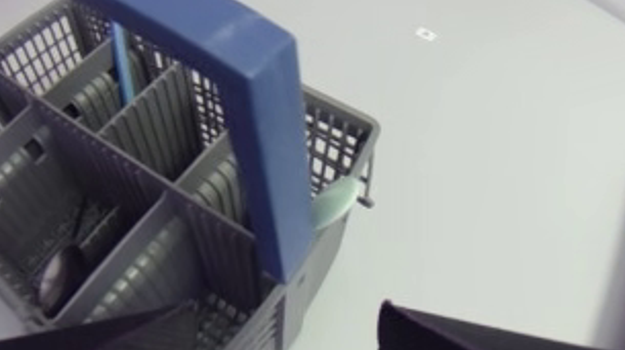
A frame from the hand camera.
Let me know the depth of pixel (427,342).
8.8 centimeters
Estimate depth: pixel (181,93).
25.3 centimeters
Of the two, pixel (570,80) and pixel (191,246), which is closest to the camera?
Pixel (191,246)
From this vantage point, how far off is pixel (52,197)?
25.2 centimeters
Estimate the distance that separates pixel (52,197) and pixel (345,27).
30.0 centimeters
